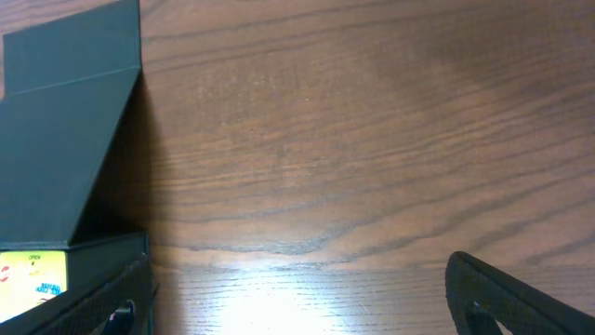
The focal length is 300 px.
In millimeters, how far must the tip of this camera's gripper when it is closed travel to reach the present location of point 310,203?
159

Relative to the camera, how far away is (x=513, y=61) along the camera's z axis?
214 mm

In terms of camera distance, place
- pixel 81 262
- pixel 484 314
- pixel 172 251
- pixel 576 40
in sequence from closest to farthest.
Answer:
pixel 484 314, pixel 576 40, pixel 81 262, pixel 172 251

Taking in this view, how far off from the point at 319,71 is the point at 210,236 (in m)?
0.177

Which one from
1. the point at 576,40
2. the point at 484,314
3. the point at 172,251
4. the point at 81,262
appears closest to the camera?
the point at 484,314

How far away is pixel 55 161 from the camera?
275mm

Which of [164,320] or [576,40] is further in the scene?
[164,320]

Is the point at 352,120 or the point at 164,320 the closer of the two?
the point at 352,120

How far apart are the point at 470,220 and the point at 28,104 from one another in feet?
1.511

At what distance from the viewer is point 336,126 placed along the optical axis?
24.9 cm

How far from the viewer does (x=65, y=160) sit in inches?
10.65

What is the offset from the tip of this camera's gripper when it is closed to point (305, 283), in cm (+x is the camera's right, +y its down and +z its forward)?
(0.9, 6.3, 15.7)

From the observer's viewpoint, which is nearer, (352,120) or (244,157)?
(352,120)

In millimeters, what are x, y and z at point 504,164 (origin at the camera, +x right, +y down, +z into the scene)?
(150, -1, 214)

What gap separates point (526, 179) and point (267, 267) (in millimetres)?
209

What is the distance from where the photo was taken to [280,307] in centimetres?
25.8

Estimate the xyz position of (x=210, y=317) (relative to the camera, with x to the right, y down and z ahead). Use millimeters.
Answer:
(-77, 140, 276)

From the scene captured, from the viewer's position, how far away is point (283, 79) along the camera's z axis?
0.264 metres

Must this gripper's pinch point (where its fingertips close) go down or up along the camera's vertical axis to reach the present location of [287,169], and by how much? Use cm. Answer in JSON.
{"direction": "up", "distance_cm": 3.2}

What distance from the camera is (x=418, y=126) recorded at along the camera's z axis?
231 mm

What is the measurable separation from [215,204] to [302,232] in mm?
86

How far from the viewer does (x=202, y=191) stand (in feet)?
0.928

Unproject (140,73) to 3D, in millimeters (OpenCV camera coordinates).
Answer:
(-158, -95, 308)

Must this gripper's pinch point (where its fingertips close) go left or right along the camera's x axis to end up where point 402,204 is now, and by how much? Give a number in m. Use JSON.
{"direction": "right", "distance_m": 0.083}

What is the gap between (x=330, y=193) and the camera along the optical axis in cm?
24.9
